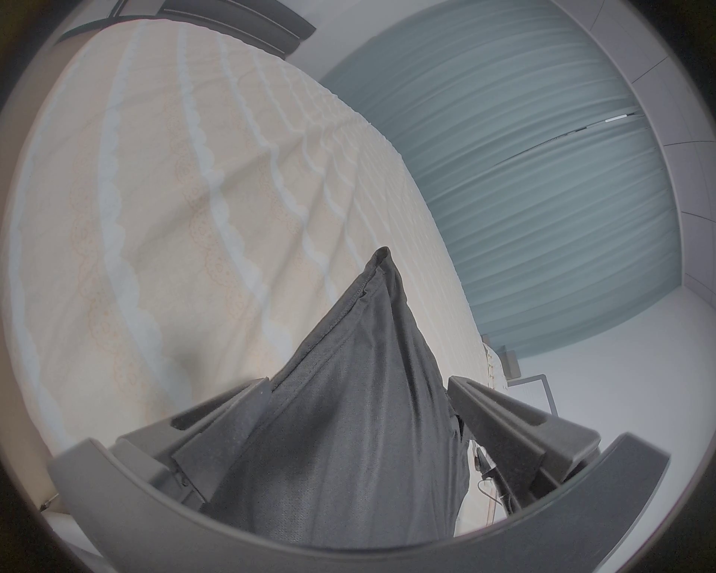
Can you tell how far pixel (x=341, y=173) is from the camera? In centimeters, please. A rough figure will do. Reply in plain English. Pixel (x=341, y=173) is at a depth of 28cm.
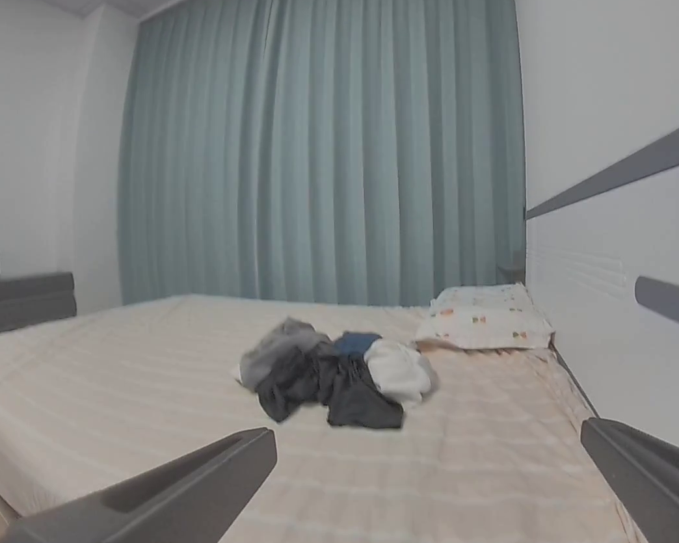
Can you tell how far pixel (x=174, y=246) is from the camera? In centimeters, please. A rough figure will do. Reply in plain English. Pixel (x=174, y=246) is at a depth of 267cm.
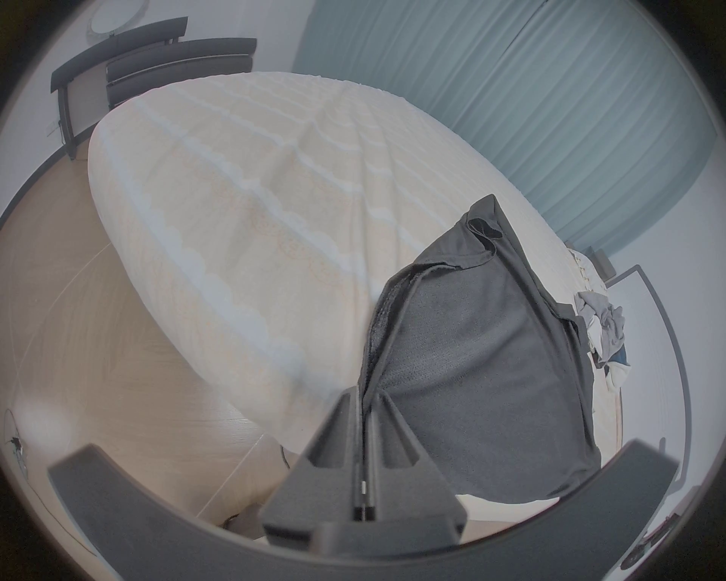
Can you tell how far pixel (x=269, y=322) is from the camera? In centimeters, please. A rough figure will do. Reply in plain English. Pixel (x=269, y=322) is at a depth of 10cm.
